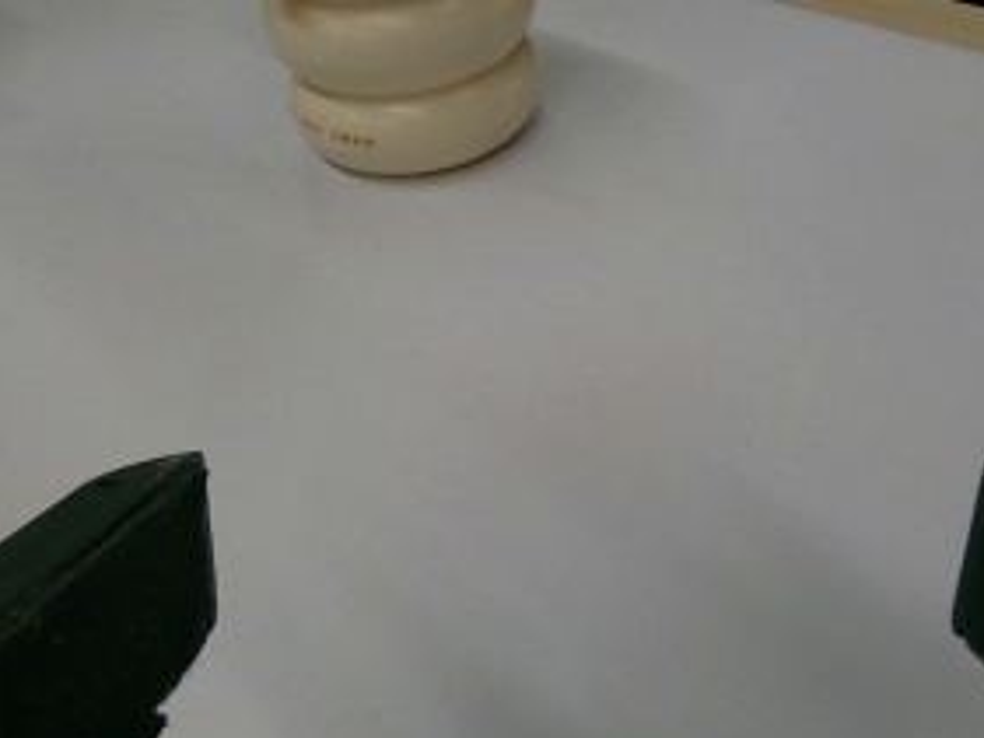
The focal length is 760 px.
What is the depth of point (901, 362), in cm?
21.3
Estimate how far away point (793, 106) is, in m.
0.310
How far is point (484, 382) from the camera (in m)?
0.225
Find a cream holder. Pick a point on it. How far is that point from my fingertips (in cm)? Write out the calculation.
Where the fingertips would meet: pixel (567, 463), depth ≈ 11.2 cm
Cream holder: pixel (411, 68), depth ≈ 26.3 cm
Ahead = object depth − fingertip depth = 26.3 − 11.2 = 15.1 cm
Right of the fingertips ≈ -4.2 cm
Down from the fingertips ≈ -12.8 cm
Total distance = √(ahead² + right² + down²) = √(15.1² + (-4.2)² + (-12.8)²) = 20.2 cm
